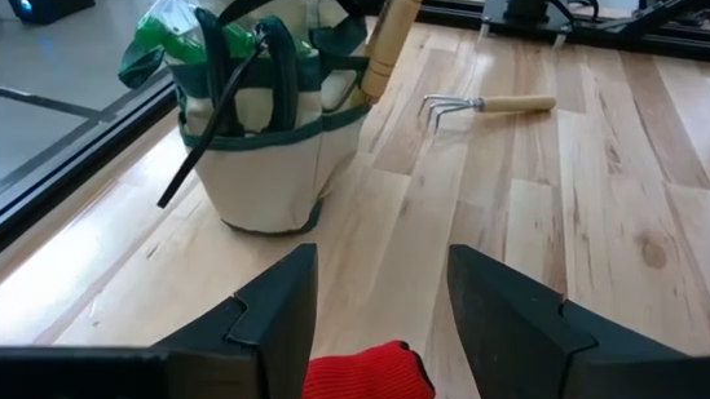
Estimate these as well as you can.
1. How far is the spot at pixel [261, 384] to the spot at pixel [107, 88] in cm? Digits only.
252.5
2. Give an estimate of the distance between the spot at pixel [665, 235] and the spot at pixel [490, 140]. Use cm. Digits only.
17.1
3. Which has the lower depth value, the spot at pixel [490, 140] or the spot at pixel [340, 284]?
spot at pixel [340, 284]
4. Identify the one closer to the camera: the spot at pixel [361, 3] or the spot at pixel [107, 88].
spot at pixel [361, 3]
5. Which is at a greater distance from the camera, the spot at pixel [665, 235] or the spot at pixel [261, 384]?
spot at pixel [665, 235]
